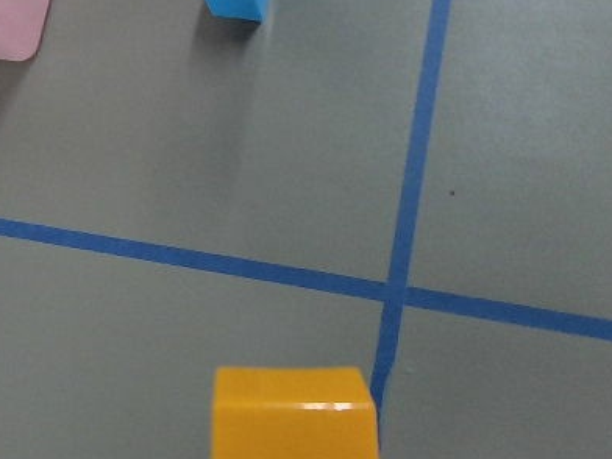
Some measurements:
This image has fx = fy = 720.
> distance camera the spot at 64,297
About 0.395 m
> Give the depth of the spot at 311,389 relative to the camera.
About 0.149 m
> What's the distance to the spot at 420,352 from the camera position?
About 0.372 m
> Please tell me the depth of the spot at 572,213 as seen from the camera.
About 0.379 m
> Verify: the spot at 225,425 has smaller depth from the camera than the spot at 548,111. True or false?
True
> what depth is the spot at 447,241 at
About 0.382 m
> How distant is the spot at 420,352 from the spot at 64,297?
About 0.195 m
